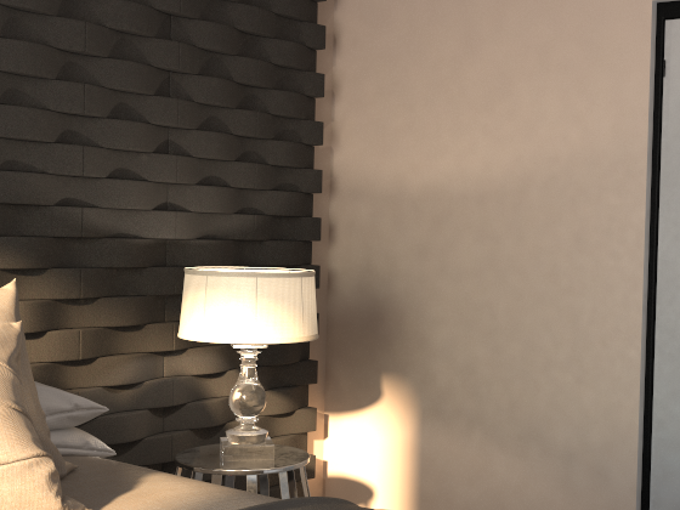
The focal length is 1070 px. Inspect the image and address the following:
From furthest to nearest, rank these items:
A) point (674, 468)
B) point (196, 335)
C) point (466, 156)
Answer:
point (466, 156) > point (674, 468) > point (196, 335)

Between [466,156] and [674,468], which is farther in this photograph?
[466,156]

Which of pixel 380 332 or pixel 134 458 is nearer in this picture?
pixel 134 458

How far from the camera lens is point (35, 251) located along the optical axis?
3432 mm

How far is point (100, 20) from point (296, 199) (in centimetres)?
111

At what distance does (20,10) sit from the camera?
11.2 feet

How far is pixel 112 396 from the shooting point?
373 cm

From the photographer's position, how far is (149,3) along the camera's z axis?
3784 millimetres

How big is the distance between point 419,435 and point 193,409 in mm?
955

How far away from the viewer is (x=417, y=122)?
438 cm

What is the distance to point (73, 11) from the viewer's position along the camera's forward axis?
3564 millimetres

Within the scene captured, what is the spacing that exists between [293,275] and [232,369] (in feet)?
2.70

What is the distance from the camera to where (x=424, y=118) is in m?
4.35

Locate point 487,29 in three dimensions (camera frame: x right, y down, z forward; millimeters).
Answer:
(581, -883, 4157)

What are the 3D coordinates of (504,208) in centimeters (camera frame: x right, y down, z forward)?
(64, -18, 411)

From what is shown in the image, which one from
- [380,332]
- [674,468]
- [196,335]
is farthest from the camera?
[380,332]

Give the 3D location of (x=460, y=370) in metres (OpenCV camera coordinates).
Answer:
(0.48, 0.46, 4.24)

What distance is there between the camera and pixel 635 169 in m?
3.75

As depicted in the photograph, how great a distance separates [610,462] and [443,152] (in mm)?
1383

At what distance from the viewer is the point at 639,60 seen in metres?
3.75

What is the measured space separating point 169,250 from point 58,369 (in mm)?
603

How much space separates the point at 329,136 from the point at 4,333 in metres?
2.42

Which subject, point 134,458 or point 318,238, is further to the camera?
point 318,238
